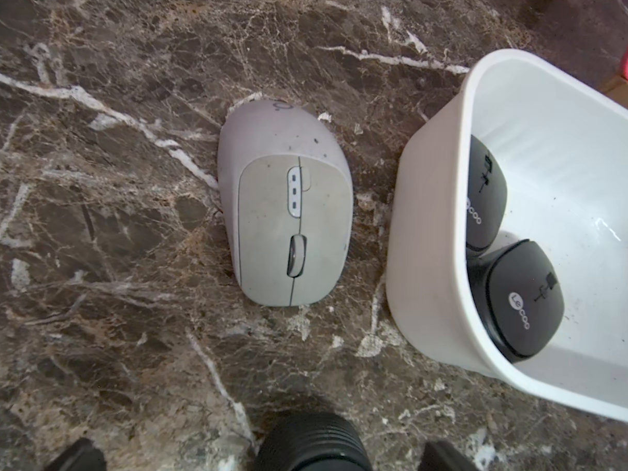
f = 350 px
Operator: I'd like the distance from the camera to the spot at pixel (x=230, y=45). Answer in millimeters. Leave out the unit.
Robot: 209
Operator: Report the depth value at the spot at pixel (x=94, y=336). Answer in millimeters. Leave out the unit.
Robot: 141
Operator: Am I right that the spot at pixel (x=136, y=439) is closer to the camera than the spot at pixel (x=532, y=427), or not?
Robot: Yes
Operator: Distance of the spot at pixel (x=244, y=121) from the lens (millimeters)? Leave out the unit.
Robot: 178
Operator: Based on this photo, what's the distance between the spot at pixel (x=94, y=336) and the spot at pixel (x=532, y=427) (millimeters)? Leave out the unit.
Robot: 272
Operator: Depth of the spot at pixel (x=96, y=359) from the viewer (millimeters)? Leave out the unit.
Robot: 139
